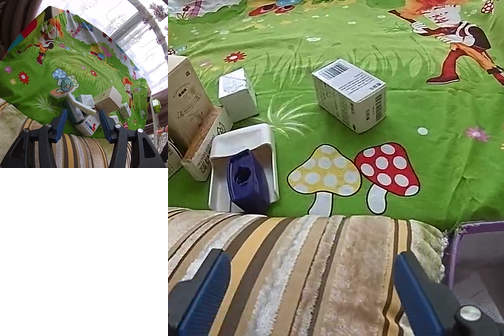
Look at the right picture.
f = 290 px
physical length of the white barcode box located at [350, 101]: 8.2 cm
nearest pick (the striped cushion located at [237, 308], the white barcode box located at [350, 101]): the striped cushion
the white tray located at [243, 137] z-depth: 27.2 cm
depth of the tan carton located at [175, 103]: 26.4 cm
